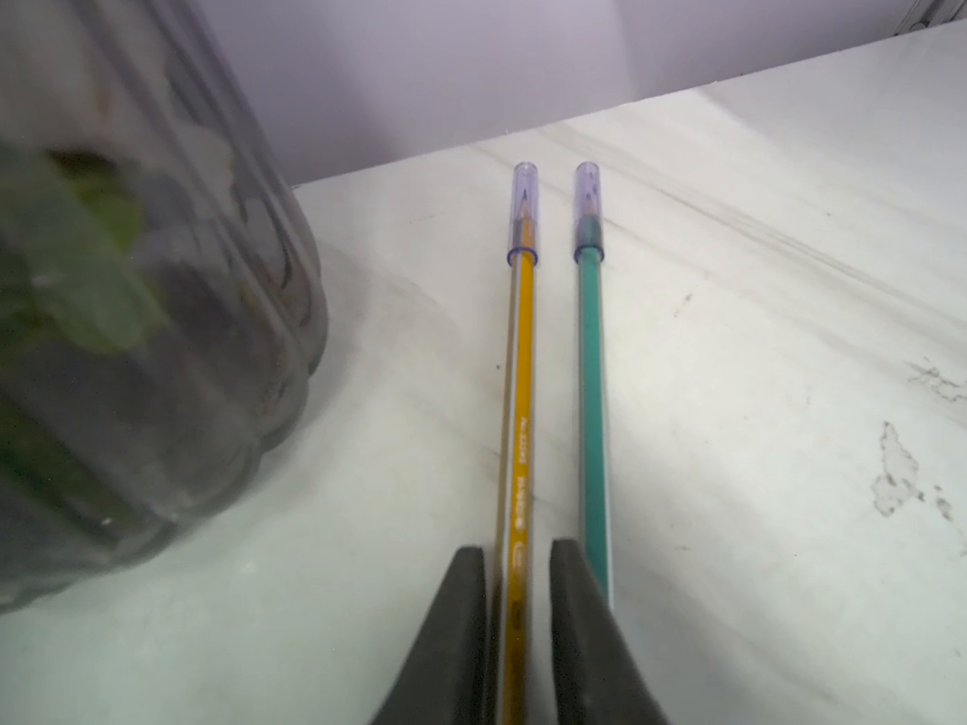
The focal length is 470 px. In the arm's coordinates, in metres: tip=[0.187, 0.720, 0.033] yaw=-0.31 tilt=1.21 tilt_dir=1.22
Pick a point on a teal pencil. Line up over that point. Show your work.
Teal pencil: pixel (591, 385)
Going straight down, the gripper lands at: (511, 580)
Error right in the picture ≈ 0.023 m
Error up in the picture ≈ 0.047 m
Picture right, in the arm's axes = (cos(yaw), sin(yaw)) = (cos(-0.31), sin(-0.31)) = (0.952, -0.305)
Picture up, in the arm's axes = (-sin(yaw), cos(yaw)) = (0.305, 0.952)
Move = error right × picture right + error up × picture up = 0.023 × (0.952, -0.305) + 0.047 × (0.305, 0.952) = (0.036, 0.038) m
Goal = tip + move = (0.187, 0.720) + (0.036, 0.038) = (0.223, 0.758) m
Distance to move = √(0.036² + 0.038²) = 0.052 m
Lined up already (within 0.02 m)? 0.052 ≥ 0.02, so no
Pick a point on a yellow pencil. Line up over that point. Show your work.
Yellow pencil: pixel (523, 385)
Going straight down, the gripper lands at: (511, 580)
Error right in the picture ≈ 0.002 m
Error up in the picture ≈ 0.046 m
Picture right, in the arm's axes = (cos(yaw), sin(yaw)) = (cos(-0.31), sin(-0.31)) = (0.952, -0.305)
Picture up, in the arm's axes = (-sin(yaw), cos(yaw)) = (0.305, 0.952)
Move = error right × picture right + error up × picture up = 0.002 × (0.952, -0.305) + 0.046 × (0.305, 0.952) = (0.016, 0.043) m
Goal = tip + move = (0.187, 0.720) + (0.016, 0.043) = (0.203, 0.763) m
Distance to move = √(0.016² + 0.043²) = 0.046 m
Lined up already (within 0.02 m)? 0.046 ≥ 0.02, so no
